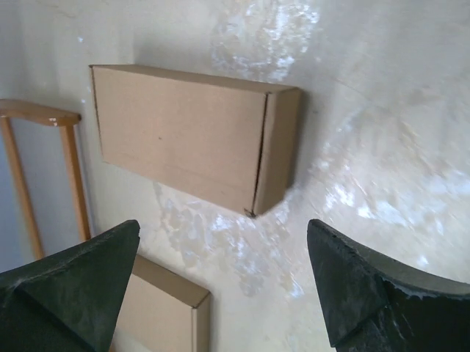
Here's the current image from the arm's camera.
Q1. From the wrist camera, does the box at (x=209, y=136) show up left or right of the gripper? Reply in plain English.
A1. The answer is left.

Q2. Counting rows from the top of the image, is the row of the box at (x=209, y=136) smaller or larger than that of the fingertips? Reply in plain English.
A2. The row number is smaller for the box at (x=209, y=136).

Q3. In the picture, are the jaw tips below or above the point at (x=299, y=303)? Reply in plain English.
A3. The jaw tips appear above the point at (x=299, y=303) in the picture.

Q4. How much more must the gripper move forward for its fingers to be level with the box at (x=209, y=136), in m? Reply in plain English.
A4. About 0.086 m, forward only.

